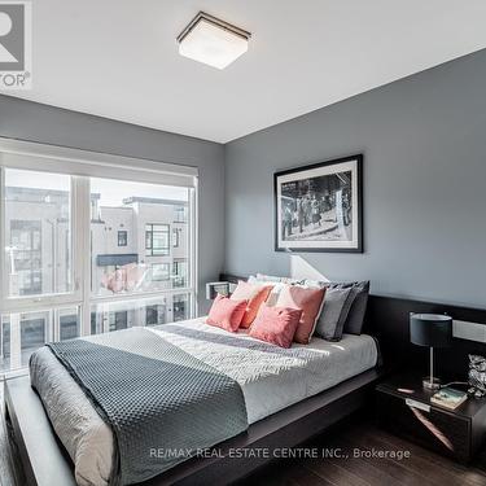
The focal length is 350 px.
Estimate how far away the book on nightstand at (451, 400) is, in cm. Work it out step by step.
Opposite edges: (433, 393), (464, 402)
True size ≈ 20.1 cm
Size in pixels = √((464 - 433)² + (402 - 393)²) = 32 px
Depth = focal length · true size / size in pixels = 350 · 20.1 / 32 = 219.8 cm
